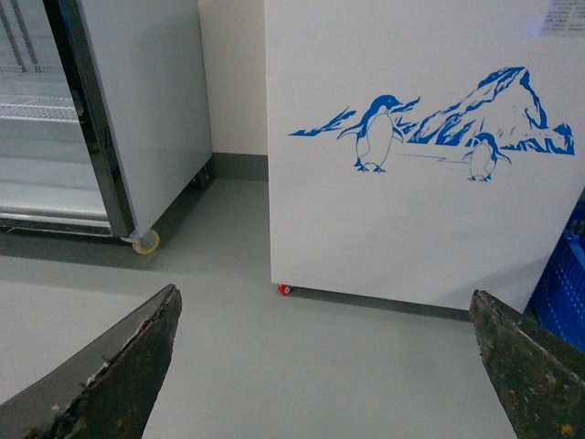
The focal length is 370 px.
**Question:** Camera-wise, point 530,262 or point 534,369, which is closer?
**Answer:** Point 534,369

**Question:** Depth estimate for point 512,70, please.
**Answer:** 18.9 in

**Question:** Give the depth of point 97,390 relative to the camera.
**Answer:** 2.5 in

